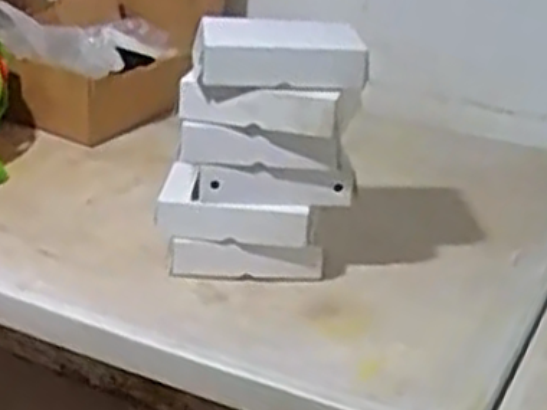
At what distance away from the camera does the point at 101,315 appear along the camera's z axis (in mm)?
1020

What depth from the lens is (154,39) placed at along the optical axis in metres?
1.66

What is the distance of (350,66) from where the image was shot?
1.04m

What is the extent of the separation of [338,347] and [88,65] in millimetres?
718

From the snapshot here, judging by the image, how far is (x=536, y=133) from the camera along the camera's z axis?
152.5cm

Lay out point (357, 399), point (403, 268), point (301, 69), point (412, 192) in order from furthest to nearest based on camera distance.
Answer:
point (412, 192) > point (403, 268) > point (301, 69) > point (357, 399)

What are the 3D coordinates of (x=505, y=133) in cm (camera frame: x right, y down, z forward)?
(34.9, -10.7, 156.0)

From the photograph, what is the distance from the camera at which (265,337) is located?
1040 mm

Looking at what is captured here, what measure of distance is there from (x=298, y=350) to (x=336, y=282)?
0.421 ft

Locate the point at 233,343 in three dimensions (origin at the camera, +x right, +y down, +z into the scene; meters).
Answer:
(-0.040, 0.138, 1.002)

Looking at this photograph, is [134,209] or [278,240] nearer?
[278,240]

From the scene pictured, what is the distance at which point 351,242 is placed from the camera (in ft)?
4.09

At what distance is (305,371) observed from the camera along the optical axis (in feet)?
3.19

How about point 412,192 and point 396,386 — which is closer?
point 396,386

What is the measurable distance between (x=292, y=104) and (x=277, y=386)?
11.33 inches

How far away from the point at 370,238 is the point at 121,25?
0.66 metres

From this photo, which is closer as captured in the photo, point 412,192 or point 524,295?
point 524,295

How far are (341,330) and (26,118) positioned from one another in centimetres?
64.6

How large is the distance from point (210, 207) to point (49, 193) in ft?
0.91

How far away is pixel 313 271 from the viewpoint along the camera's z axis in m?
1.11

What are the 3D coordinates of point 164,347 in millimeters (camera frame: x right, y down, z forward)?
(-107, 140, 984)

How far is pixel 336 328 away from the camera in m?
1.04

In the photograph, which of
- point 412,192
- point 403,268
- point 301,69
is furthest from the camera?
point 412,192
